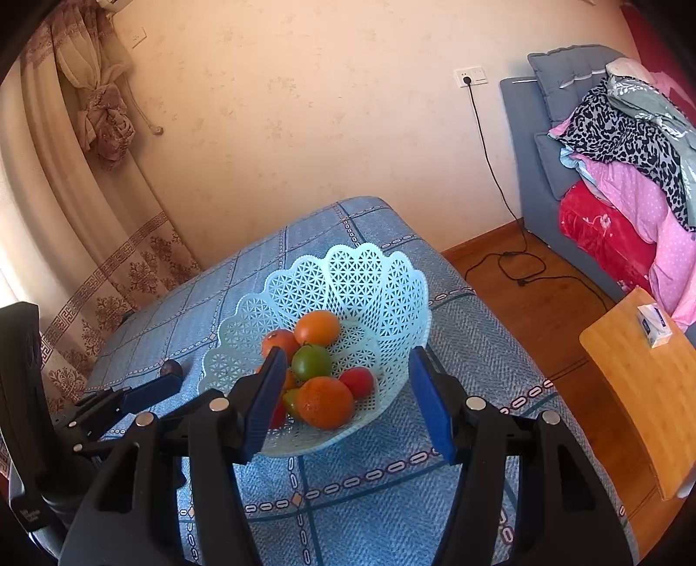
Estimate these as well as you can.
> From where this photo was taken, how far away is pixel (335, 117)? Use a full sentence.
Pixel (335, 117) is at a depth of 94.5 centimeters.
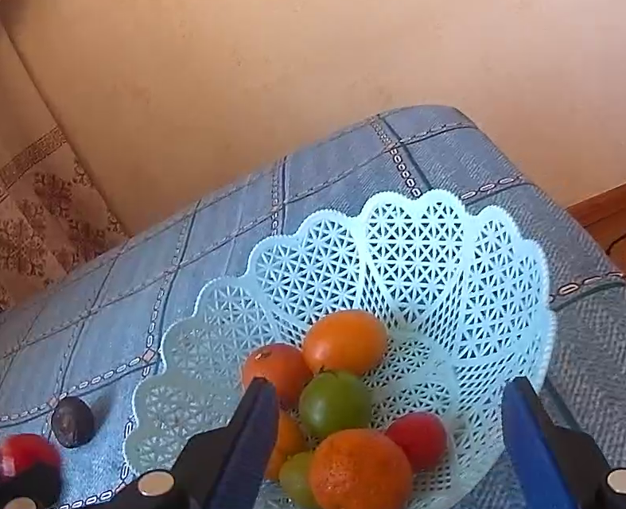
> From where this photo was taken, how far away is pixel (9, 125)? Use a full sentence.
Pixel (9, 125) is at a depth of 103.9 centimeters.
